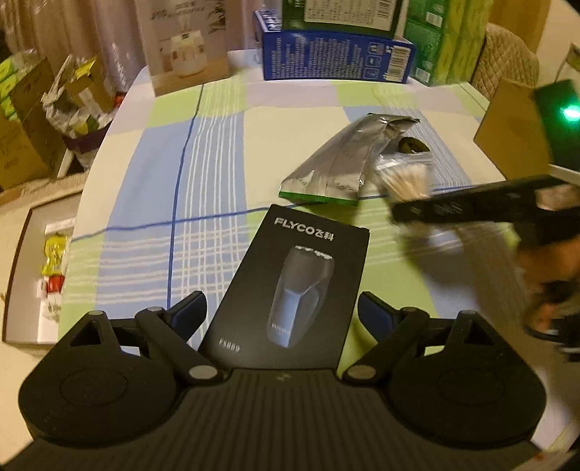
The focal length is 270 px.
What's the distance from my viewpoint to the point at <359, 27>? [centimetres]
Maybe 33.3 centimetres.
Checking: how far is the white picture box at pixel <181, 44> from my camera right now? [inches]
I'd estimate 12.4 inches.
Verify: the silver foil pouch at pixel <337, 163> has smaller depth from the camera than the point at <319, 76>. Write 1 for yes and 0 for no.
1
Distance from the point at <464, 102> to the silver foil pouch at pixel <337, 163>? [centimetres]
About 43.1 centimetres, straight-line.
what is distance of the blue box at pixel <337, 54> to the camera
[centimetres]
That's 37.2 centimetres.
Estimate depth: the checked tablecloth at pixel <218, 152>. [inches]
Depth: 11.6 inches.
